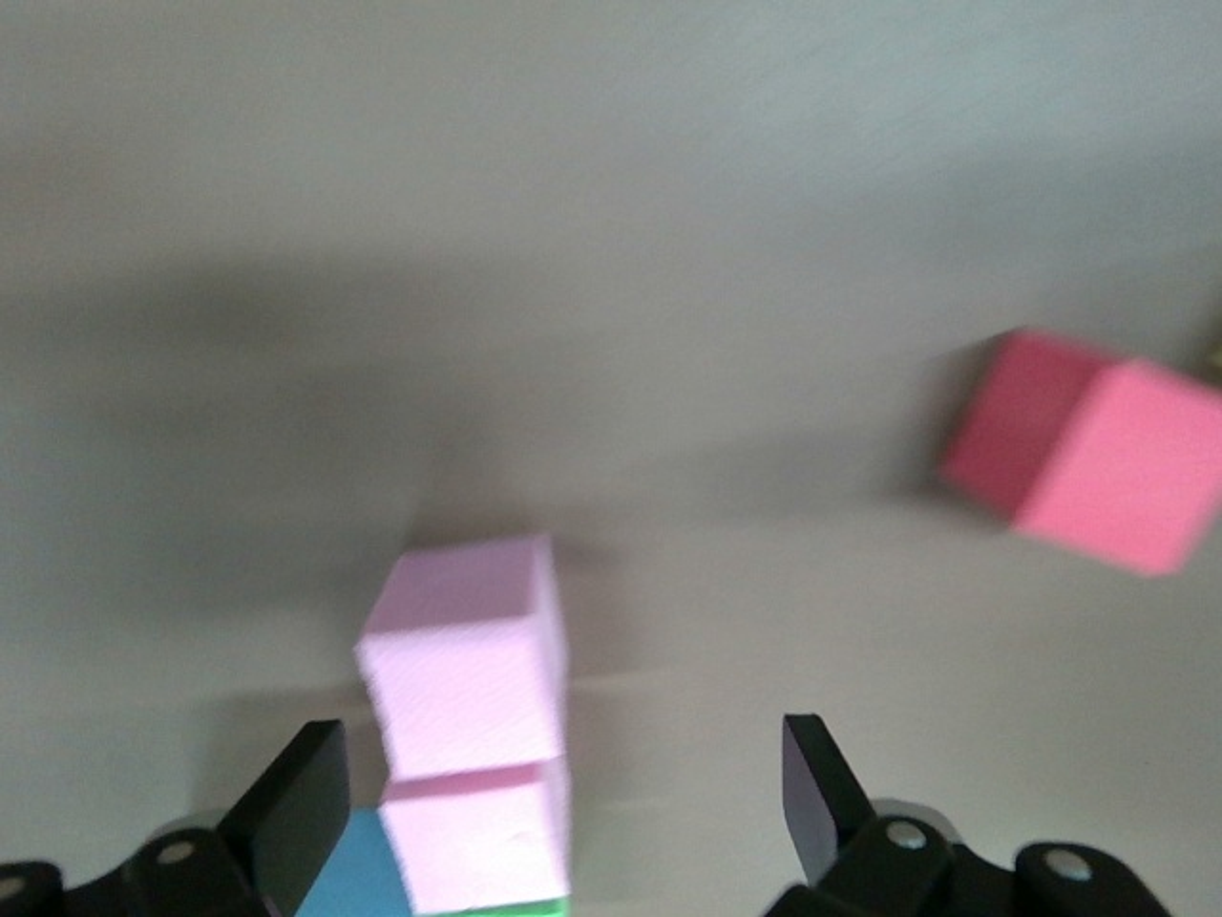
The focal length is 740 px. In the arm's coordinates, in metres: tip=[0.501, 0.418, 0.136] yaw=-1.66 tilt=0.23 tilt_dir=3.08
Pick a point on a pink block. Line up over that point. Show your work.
Pink block: pixel (1093, 447)
Spot straight below the gripper: (581, 492)
Offset right in the picture ≈ 0.167 m
Offset up in the picture ≈ 0.034 m
Picture right, in the arm's axes = (cos(yaw), sin(yaw)) = (cos(-1.66), sin(-1.66)) = (-0.089, -0.996)
Picture up, in the arm's axes = (-sin(yaw), cos(yaw)) = (0.996, -0.089)
Move = offset right × picture right + offset up × picture up = 0.167 × (-0.089, -0.996) + 0.034 × (0.996, -0.089) = (0.019, -0.169) m
Target = tip + move = (0.501, 0.418) + (0.019, -0.169) = (0.520, 0.249) m
Distance to move = √(0.019² + (-0.169)²) = 0.170 m
Lined up already (within 0.02 m)? 0.170 ≥ 0.02, so no
